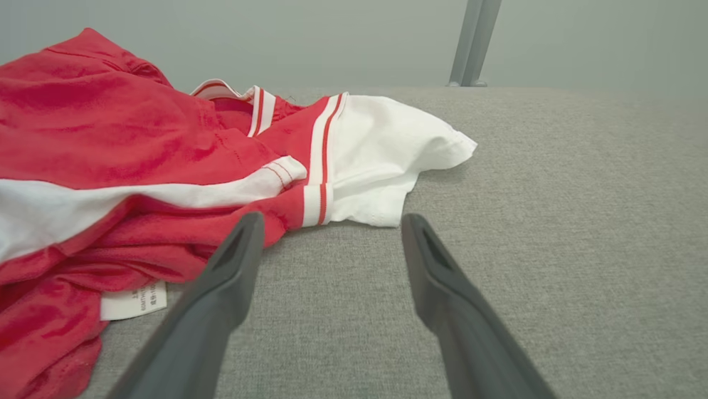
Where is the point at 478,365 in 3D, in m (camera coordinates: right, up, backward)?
(0.024, -0.032, -0.067)

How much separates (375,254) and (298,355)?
0.068 metres

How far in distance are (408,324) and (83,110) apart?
217 millimetres

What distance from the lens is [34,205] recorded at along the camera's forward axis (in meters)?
0.123

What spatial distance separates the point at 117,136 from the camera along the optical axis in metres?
0.187

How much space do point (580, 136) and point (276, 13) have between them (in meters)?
0.508

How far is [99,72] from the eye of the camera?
0.198 metres

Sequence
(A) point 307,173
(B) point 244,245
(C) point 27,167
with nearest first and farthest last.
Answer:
1. (B) point 244,245
2. (C) point 27,167
3. (A) point 307,173

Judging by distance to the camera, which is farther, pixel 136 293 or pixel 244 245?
pixel 136 293

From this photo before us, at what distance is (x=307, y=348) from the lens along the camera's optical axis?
0.497ft

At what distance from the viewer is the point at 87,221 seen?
0.432 feet

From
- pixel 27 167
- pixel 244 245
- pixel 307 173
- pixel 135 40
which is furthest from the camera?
pixel 135 40

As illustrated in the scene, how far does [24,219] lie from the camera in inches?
4.88

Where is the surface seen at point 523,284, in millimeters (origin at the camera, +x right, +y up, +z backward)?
(88, -44, -186)

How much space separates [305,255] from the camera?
0.187 metres

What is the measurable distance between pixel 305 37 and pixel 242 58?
0.399 ft

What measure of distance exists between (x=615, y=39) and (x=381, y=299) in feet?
2.760

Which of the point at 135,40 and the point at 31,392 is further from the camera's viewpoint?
the point at 135,40

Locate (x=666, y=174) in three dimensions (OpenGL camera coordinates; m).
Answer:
(0.238, 0.019, -0.274)

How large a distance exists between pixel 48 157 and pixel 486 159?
0.275 meters

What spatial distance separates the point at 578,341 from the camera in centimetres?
16.6

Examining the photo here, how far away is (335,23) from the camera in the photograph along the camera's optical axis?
0.627 meters

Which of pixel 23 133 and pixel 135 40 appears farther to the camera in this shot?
pixel 135 40
